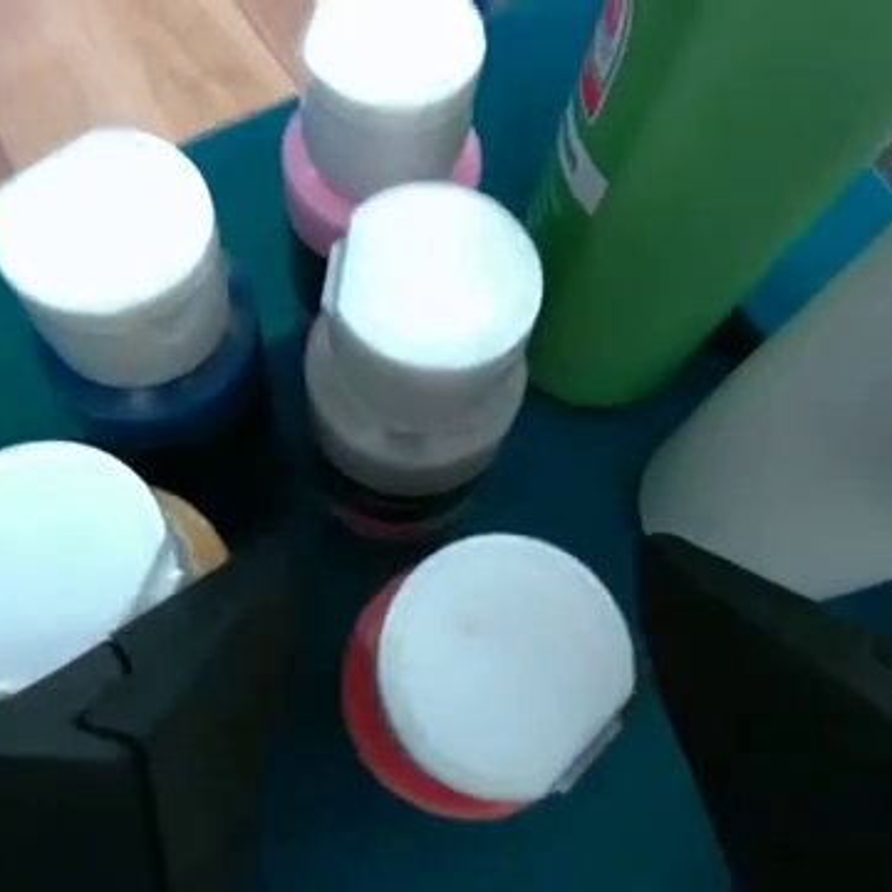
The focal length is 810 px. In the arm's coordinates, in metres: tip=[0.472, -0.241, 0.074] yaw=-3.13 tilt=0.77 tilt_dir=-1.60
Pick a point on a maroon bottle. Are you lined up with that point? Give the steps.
Maroon bottle: pixel (419, 310)
Spot straight below the gripper: (487, 576)
Error right in the image ~ -0.011 m
Error up in the image ~ 0.026 m
Image right, in the arm's axes = (cos(yaw), sin(yaw)) = (cos(-3.13), sin(-3.13)) = (-1.000, -0.012)
Image up, in the arm's axes = (-sin(yaw), cos(yaw)) = (0.012, -1.000)
Move = error right * image right + error up * image up = -0.011 * (-1.000, -0.012) + 0.026 * (0.012, -1.000) = (0.011, -0.026) m
Goal = tip + move = (0.472, -0.241) + (0.011, -0.026) = (0.483, -0.267) m
Length of the move = sqrt(0.011**2 + (-0.026)**2) = 0.028 m
Lined up (within 0.02 m)? 0.028 >= 0.02, so no
